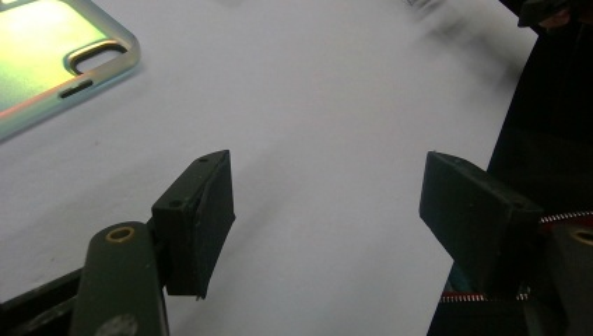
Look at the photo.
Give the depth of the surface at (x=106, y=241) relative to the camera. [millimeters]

65

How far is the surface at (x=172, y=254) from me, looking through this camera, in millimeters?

71

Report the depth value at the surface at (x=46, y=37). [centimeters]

15.7

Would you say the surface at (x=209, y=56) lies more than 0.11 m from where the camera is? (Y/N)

Y

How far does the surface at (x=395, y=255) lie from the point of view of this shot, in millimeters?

178

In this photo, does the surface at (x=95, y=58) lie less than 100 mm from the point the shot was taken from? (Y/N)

N

